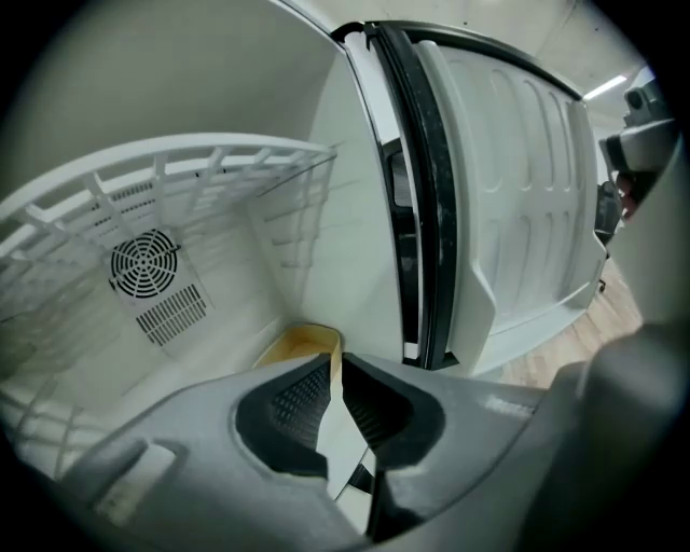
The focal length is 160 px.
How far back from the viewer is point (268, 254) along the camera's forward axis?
0.263 meters

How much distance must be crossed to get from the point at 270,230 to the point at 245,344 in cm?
19.4

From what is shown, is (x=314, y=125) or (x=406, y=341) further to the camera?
(x=406, y=341)

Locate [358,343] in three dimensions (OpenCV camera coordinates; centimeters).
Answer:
(2.4, 11.7, 26.4)

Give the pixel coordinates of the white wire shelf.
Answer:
(162,173)

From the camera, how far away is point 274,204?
206mm

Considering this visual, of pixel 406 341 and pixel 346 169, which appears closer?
pixel 346 169

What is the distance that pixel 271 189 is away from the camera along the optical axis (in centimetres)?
19.6

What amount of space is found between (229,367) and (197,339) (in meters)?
0.072

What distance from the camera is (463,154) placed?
102 millimetres

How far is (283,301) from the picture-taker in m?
0.302

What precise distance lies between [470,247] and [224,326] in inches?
12.96

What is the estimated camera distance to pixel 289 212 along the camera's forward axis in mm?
202

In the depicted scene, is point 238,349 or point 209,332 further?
point 238,349

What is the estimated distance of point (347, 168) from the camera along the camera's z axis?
0.144m

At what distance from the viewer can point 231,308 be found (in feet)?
0.719

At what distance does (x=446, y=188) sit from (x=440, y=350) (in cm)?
20.3

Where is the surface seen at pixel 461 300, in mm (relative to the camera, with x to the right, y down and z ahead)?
(131, 29, 157)

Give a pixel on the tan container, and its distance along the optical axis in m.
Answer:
[300,345], 0.284 m

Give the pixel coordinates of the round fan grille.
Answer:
(142, 262)
